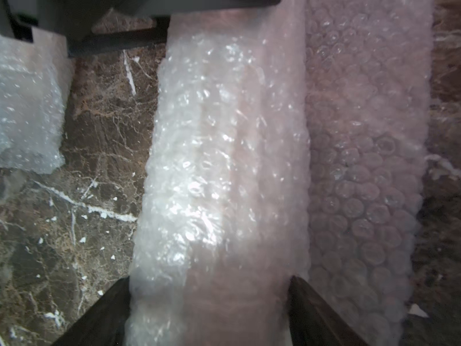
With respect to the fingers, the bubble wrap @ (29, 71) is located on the left.
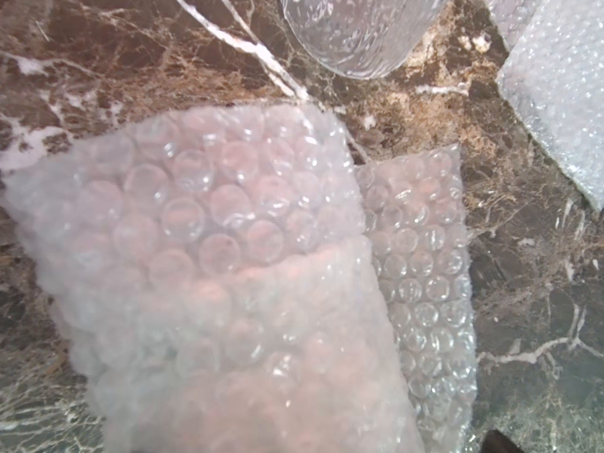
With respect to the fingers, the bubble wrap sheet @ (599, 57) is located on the right.
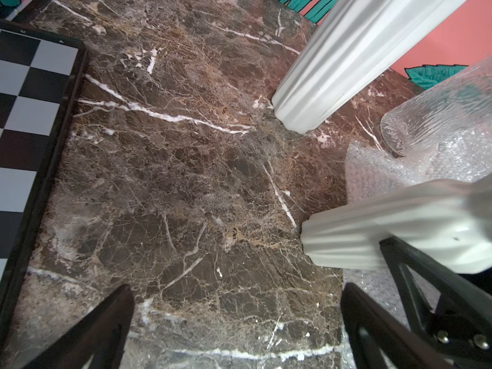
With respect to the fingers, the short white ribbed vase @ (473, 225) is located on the right.
